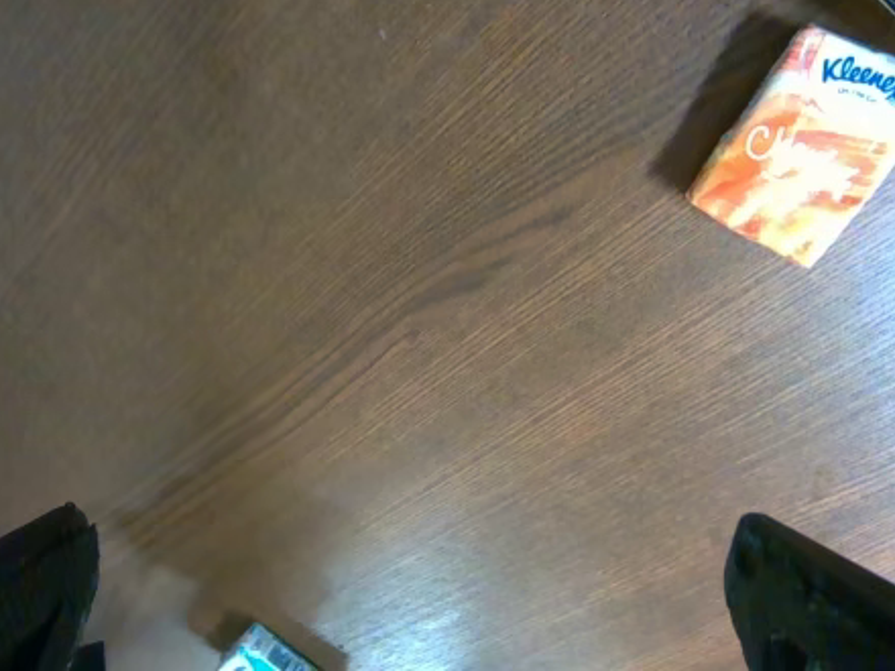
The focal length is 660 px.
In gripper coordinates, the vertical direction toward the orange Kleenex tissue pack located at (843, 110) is up.
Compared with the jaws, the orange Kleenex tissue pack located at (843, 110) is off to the right.
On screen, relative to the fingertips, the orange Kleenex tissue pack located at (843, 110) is higher.
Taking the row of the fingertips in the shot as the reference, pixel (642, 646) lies below it.
